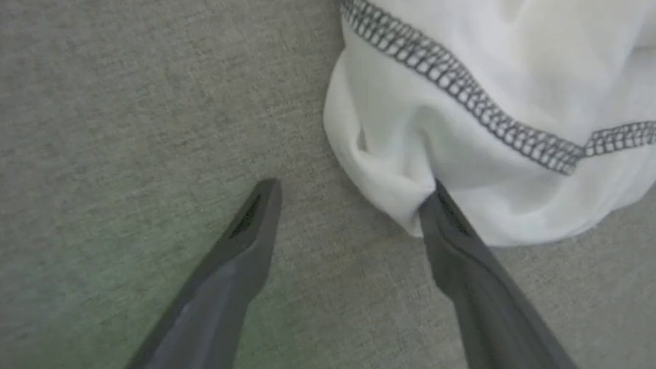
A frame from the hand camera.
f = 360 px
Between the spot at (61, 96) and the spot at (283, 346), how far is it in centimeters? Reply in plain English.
Going straight from the spot at (283, 346) to the spot at (61, 96) covers 9.0 centimetres.

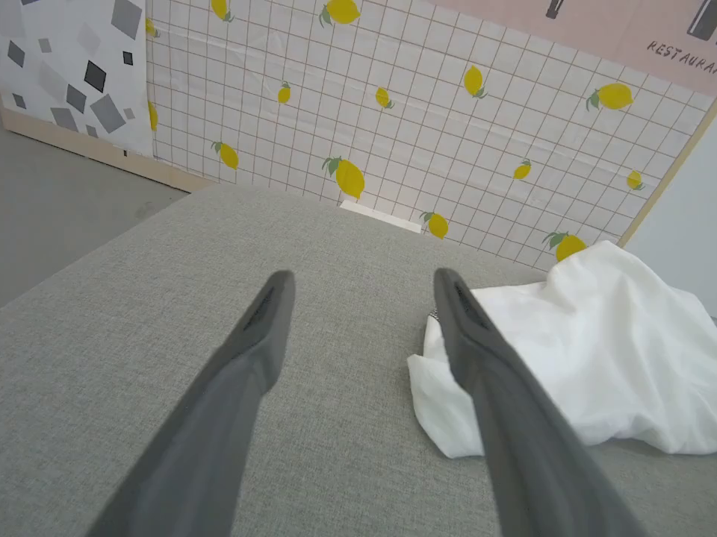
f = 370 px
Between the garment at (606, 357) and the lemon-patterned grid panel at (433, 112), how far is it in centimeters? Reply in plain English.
Going straight from the lemon-patterned grid panel at (433, 112) to the garment at (606, 357) covers 69.8 centimetres.

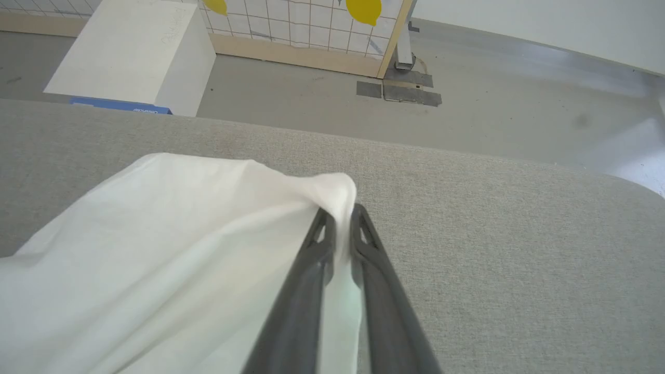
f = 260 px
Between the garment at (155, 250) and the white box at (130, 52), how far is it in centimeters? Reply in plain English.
Going straight from the white box at (130, 52) to the garment at (155, 250) covers 56.3 centimetres.

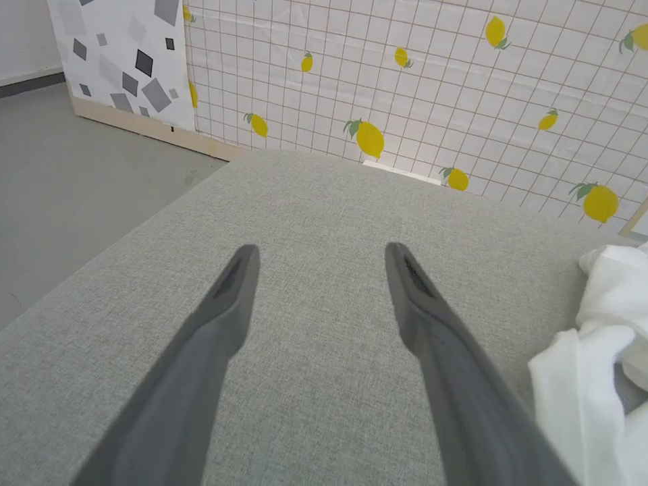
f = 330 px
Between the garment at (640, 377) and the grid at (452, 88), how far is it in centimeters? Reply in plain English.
Going straight from the grid at (452, 88) to the garment at (640, 377) covers 73.9 centimetres.

